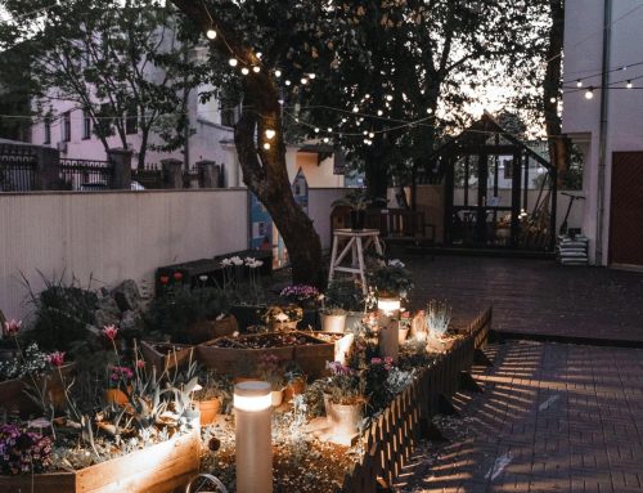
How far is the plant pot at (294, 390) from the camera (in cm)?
607.0
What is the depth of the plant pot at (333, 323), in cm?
824.2
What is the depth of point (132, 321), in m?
8.406
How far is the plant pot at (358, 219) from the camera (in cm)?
1207.8
